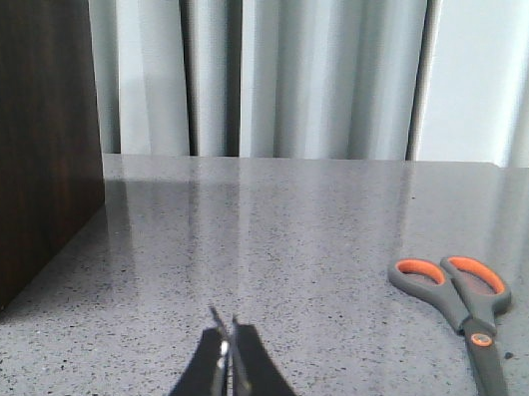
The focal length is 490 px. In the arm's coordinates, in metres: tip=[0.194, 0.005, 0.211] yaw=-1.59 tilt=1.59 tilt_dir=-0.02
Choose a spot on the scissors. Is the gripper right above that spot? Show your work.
Scissors: at (476, 325)
Going straight down, the gripper lands: below the picture
Offset right in the picture ≈ 0.150 m
Offset up in the picture ≈ 0.163 m
Picture right, in the arm's axes = (cos(yaw), sin(yaw)) = (cos(-1.59), sin(-1.59)) = (-0.019, -1.000)
Picture up, in the arm's axes = (-sin(yaw), cos(yaw)) = (1.000, -0.019)
Move = offset right × picture right + offset up × picture up = 0.150 × (-0.019, -1.000) + 0.163 × (1.000, -0.019) = (0.160, -0.153) m
Goal = tip + move = (0.194, 0.005) + (0.160, -0.153) = (0.354, -0.148) m
Length of the move = √(0.160² + (-0.153)²) = 0.221 m
Lined up (within 0.02 m)? 0.221 ≥ 0.02, so no
